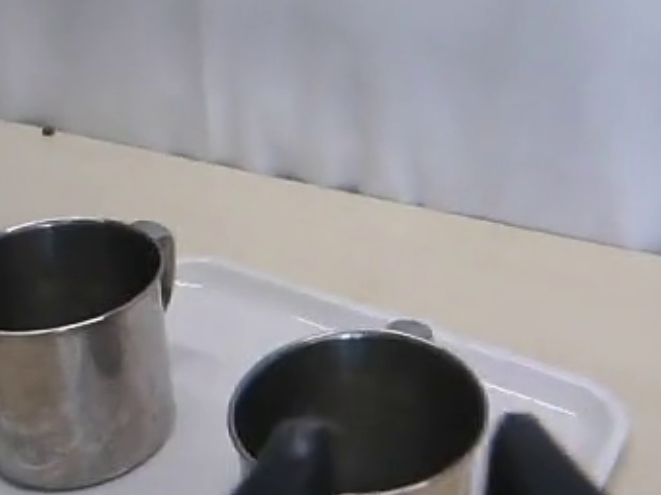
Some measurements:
**please estimate depth for the spot at x=131, y=342
I need it in centimeters. Number only.**
36.7

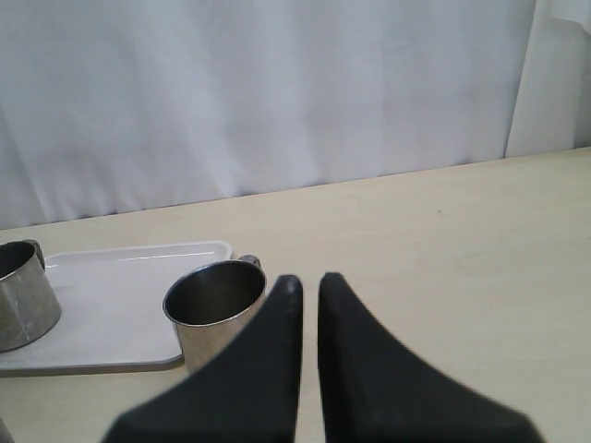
**please estimate depth for the spot at x=552, y=332
I need it in centimeters. Number only.**
38.6

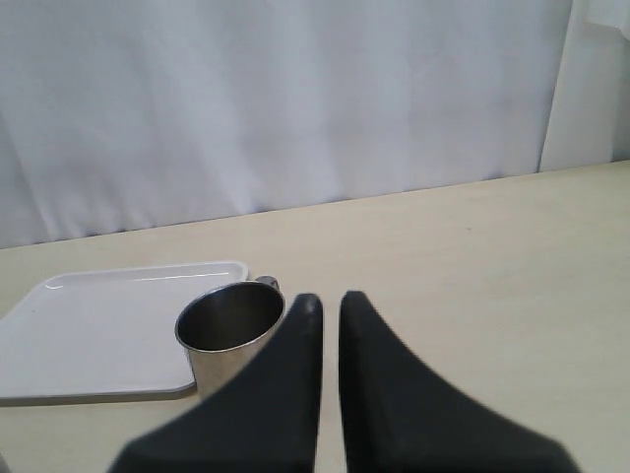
**please estimate depth for the spot at x=216, y=57
I need it in centimeters. Number only.**
62.6

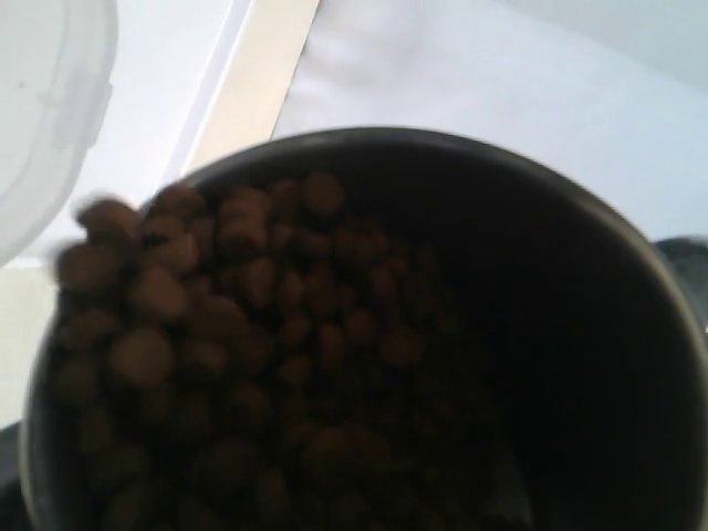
**please estimate depth for the spot at x=139, y=148
I need it in centimeters. Number only.**
39.6

